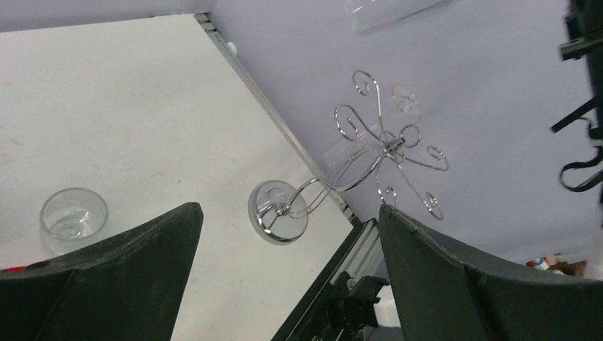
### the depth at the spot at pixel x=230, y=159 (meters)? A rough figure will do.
0.67 meters

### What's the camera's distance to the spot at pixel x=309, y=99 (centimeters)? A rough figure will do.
82 centimeters

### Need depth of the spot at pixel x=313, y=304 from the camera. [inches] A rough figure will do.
26 inches

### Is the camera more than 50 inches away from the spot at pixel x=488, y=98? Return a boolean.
false

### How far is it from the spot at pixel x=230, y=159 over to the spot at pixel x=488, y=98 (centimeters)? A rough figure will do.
55 centimeters

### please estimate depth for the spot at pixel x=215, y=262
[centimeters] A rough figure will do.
56 centimeters

